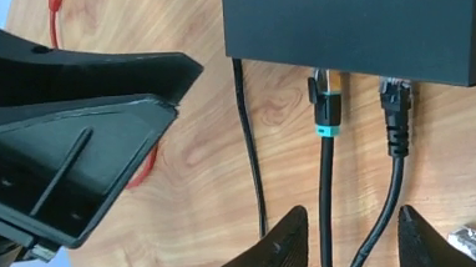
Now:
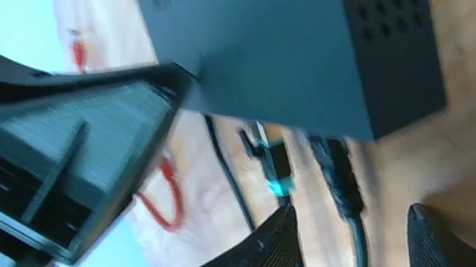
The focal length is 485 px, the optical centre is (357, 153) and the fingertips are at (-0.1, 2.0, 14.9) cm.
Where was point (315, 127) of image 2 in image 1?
[411, 76]
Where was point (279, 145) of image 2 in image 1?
[337, 95]
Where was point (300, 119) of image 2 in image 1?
[396, 69]
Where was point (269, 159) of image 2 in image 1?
[327, 105]
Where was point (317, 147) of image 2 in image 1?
[388, 97]
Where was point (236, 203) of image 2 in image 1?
[241, 156]
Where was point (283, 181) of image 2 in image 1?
[333, 126]
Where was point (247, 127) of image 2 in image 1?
[317, 75]
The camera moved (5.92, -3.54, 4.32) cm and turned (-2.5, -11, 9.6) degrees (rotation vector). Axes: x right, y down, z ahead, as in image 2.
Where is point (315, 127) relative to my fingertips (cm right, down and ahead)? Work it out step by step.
Same point in image 1: (411, 76)
Lens distortion: small
Without the rotation = (411, 76) rotated by (2.5, 11, -9.6) degrees = (493, 34)
Parallax in x = 493 - 315 = 178 px
Pixels from centre = 493 - 357 = 136 px
Depth = (focal length · move right - pixels from centre · move ahead) / parallax = (485 · 5.92 - 136 · 4.32) / 178 = (2871.2 - 587.52) / 178 = 2283.68 / 178 = 12.8 cm
Right of the camera = (x - centre x) · depth / focal length = (315 - 357) · 12.8 / 485 = -1.1 cm
Down from the camera = (y - centre y) · depth / focal length = (127 - 153) · 12.8 / 485 = -0.7 cm
From the fingertips = (right, down, depth) - fingertips = (-1.1, -0.7, 12.8) - (-0.1, 2.0, 14.9) = (-1.0, -2.7, -2.1) cm
Between the fingers? no
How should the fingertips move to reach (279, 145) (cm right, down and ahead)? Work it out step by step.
Same point in image 1: (337, 95)
Lens distortion: small
Without the rotation = (337, 95) rotated by (2.5, 11, -9.6) degrees = (419, 69)
Parallax in x = 419 - 279 = 140 px
Pixels from centre = 419 - 357 = 62 px
Depth = (focal length · move right - pixels from centre · move ahead) / parallax = (485 · 5.92 - 62 · 4.32) / 140 = (2871.2 - 267.84) / 140 = 2603.36 / 140 = 18.6 cm
Right of the camera = (x - centre x) · depth / focal length = (279 - 357) · 18.6 / 485 = -3.0 cm
Down from the camera = (y - centre y) · depth / focal length = (145 - 153) · 18.6 / 485 = -0.3 cm
From the fingertips = (right, down, depth) - fingertips = (-3.0, -0.3, 18.6) - (-0.1, 2.0, 14.9) = (-2.9, -2.3, 3.7) cm
Between the fingers? no
